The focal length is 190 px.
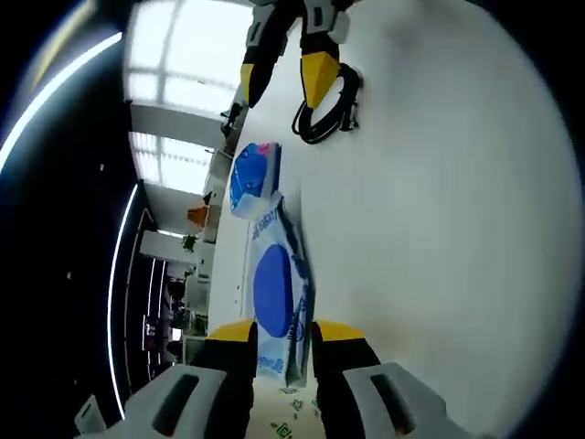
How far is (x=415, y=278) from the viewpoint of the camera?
0.317 ft

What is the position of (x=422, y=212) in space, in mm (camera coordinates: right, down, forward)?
(84, -12, 100)

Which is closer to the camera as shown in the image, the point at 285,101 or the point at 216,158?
the point at 285,101

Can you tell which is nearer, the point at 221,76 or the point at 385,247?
the point at 385,247

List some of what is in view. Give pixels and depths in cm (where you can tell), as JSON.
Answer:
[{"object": "flat white wipes pack", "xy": [274, 297], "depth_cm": 21.9}, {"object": "white worktop", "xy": [439, 229], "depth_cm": 8.8}, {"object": "coiled black cable", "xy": [327, 110]}, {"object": "smaller blue tissue packet", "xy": [253, 176], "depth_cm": 32.2}]

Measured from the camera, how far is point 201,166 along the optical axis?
148.15 inches

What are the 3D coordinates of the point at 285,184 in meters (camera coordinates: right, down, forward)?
(-0.006, -0.075, 0.300)

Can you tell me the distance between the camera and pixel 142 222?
4.523 metres

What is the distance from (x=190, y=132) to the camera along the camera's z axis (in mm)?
2758

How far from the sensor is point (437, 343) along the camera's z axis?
0.070 m

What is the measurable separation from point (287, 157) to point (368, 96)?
0.186 meters

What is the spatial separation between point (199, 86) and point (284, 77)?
7.823 ft

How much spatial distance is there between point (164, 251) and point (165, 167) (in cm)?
250.3

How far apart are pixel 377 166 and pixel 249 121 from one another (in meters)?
1.066

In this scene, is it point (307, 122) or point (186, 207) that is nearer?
point (307, 122)

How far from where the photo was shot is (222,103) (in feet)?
7.503

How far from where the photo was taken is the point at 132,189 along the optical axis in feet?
11.946

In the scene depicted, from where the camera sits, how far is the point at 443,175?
8.8cm
